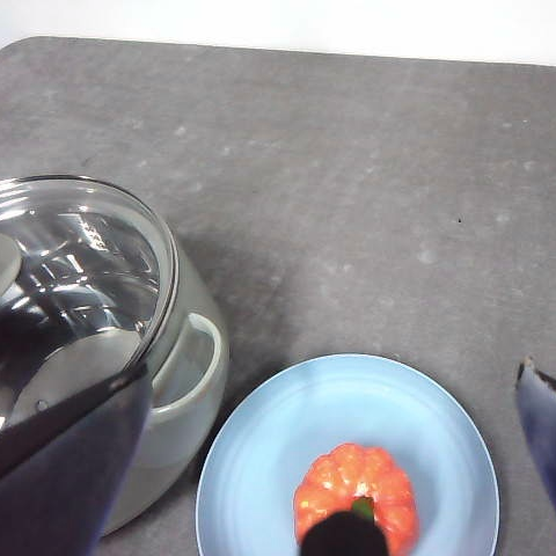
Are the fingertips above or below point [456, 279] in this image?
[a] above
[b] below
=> b
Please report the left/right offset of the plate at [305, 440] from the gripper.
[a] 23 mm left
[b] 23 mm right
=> a
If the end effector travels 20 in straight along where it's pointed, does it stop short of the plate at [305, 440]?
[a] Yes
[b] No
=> b
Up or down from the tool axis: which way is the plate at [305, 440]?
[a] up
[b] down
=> b
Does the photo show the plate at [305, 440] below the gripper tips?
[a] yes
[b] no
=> a
